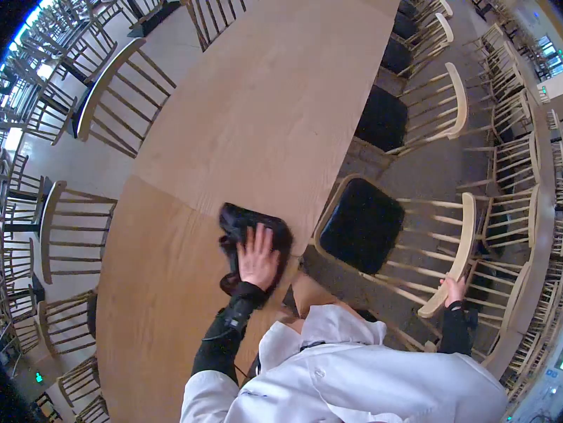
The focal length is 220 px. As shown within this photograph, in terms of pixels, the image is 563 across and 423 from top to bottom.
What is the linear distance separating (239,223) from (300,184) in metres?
0.196

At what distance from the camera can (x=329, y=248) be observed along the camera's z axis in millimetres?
925

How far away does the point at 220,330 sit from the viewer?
36.4 centimetres

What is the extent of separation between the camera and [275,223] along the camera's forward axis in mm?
576

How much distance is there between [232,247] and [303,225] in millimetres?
199

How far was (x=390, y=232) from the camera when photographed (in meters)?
0.912

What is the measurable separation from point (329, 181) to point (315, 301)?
1.537 feet

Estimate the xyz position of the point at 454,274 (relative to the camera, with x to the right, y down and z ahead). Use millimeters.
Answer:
(558, 205, 513)

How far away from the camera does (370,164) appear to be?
0.952m

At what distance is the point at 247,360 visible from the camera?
1.770 ft

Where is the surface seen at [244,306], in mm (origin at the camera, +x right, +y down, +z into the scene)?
(-80, 200, 426)

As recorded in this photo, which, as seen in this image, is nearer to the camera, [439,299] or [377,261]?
[439,299]

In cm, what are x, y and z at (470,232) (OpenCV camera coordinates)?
(62.3, 6.9, 51.3)

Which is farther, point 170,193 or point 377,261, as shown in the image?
point 377,261

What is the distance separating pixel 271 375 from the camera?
249 millimetres

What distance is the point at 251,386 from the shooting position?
0.233 meters

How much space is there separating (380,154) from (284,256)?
0.728m

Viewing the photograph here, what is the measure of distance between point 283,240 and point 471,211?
63.6cm

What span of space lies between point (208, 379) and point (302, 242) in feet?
1.362

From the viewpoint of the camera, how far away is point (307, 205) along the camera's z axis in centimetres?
58.5

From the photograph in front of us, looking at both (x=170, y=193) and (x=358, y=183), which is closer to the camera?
(x=170, y=193)
